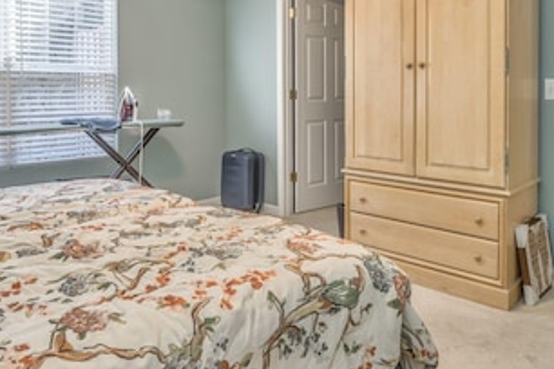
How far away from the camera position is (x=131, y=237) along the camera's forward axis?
173 centimetres

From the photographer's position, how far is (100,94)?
4.03m

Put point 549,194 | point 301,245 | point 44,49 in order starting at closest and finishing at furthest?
point 301,245, point 549,194, point 44,49

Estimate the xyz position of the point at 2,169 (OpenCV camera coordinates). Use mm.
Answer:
(-1880, -132, 3645)

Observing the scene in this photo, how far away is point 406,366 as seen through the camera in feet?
5.63

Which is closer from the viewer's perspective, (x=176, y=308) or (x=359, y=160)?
(x=176, y=308)

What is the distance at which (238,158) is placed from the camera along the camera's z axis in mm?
4547

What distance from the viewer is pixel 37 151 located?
12.4 feet

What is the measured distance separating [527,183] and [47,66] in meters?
3.34

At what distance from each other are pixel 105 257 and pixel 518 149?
2105 millimetres

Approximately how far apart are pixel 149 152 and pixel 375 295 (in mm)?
3167

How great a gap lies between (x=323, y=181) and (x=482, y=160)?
2.34m

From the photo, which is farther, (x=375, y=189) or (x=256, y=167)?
(x=256, y=167)

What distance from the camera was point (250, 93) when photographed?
4.62 metres

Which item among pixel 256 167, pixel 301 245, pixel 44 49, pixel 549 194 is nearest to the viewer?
pixel 301 245

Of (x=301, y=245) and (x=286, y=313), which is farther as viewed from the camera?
(x=301, y=245)

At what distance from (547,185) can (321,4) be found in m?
2.61

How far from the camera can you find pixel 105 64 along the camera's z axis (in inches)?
158

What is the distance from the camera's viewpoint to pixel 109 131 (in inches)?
141

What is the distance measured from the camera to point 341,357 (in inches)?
58.6

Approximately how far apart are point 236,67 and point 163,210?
287cm

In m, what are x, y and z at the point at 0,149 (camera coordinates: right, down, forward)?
(-1.89, -0.27, 3.61)

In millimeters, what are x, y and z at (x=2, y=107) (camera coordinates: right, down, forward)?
(-1884, -552, 3585)
